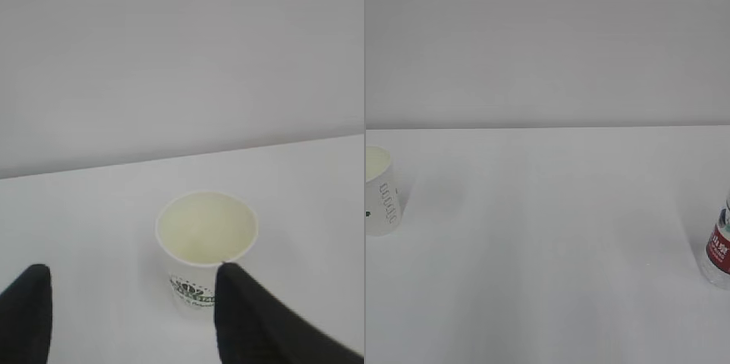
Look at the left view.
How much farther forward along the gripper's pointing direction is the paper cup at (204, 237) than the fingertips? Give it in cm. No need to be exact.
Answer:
28
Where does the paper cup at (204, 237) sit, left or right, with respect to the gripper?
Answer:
right
